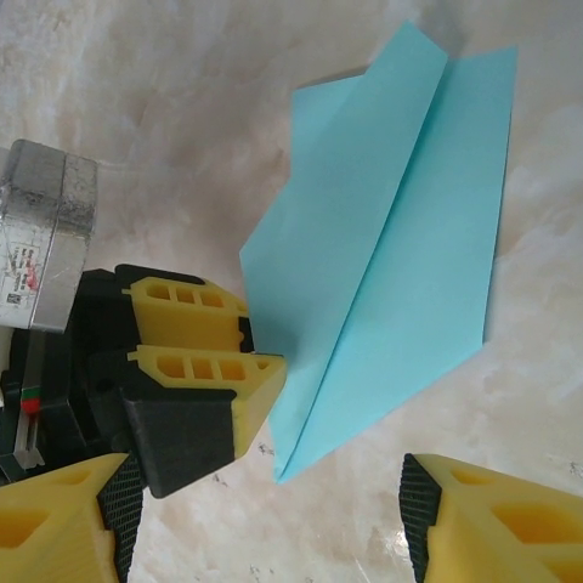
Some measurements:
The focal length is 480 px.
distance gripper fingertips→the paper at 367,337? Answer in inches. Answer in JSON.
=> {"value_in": 4.9}
